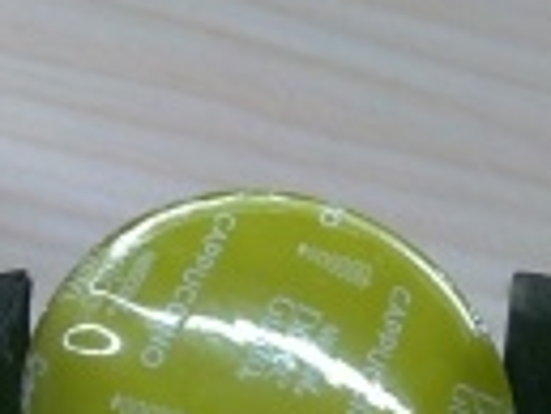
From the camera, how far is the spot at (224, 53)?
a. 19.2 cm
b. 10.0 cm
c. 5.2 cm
a. 19.2 cm
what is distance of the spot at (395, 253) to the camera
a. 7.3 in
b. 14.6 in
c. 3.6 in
c. 3.6 in
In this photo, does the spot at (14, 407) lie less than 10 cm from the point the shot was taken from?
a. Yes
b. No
a. Yes
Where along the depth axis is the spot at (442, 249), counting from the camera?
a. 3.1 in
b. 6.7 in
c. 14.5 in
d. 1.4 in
b. 6.7 in
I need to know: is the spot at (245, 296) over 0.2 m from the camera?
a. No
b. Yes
a. No
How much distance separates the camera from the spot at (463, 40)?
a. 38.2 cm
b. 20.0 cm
b. 20.0 cm
